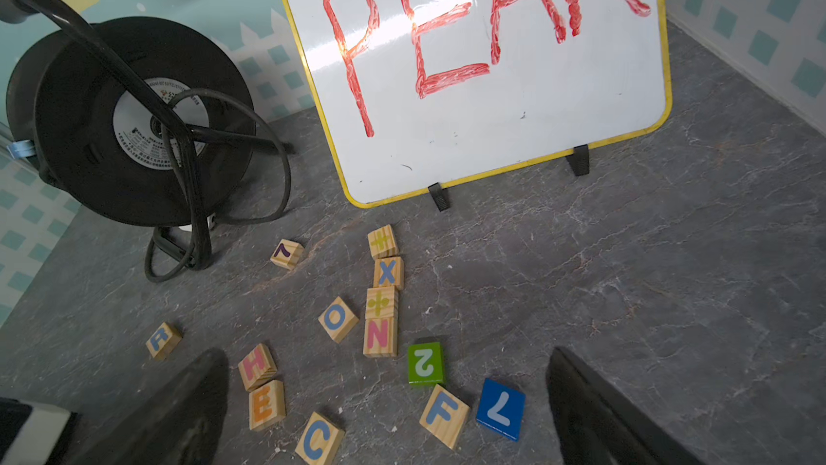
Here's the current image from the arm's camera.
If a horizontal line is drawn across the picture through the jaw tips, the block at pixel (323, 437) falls below it.
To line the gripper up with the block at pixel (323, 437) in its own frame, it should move 5.6 cm left and 21.1 cm down.
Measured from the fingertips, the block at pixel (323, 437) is 23.8 cm away.
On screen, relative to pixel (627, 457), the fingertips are higher.
